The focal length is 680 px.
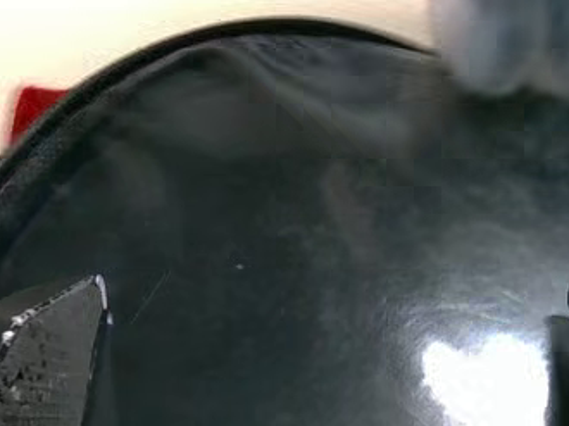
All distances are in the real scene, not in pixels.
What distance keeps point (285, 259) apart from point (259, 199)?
1.5cm

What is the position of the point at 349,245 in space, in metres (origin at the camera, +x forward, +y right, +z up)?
(0.120, 0.011, -0.006)

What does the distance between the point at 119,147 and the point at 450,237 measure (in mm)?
66

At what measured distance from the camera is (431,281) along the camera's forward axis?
11.7 cm

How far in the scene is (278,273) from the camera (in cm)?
11.5

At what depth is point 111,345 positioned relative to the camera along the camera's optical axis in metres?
0.10

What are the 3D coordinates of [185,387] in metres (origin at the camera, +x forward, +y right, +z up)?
(0.099, -0.015, -0.026)

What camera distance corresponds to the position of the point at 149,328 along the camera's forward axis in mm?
105

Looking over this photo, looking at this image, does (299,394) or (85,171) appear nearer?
(299,394)

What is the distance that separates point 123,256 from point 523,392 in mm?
68

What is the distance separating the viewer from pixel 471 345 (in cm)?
10.9

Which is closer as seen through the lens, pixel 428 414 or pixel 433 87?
pixel 428 414

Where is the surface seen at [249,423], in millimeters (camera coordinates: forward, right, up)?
(96, -5, -30)

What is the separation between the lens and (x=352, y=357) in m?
0.10

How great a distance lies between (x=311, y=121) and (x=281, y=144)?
11 mm

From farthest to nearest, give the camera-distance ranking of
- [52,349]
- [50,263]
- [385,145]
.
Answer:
[385,145], [50,263], [52,349]

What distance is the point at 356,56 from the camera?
0.17 m

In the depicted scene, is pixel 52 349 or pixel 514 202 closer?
pixel 52 349

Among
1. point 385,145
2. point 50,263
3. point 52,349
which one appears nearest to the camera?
point 52,349

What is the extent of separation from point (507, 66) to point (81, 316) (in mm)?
108

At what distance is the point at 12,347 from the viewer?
7.1cm

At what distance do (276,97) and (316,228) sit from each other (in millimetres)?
43

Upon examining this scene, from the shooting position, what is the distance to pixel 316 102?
0.15m
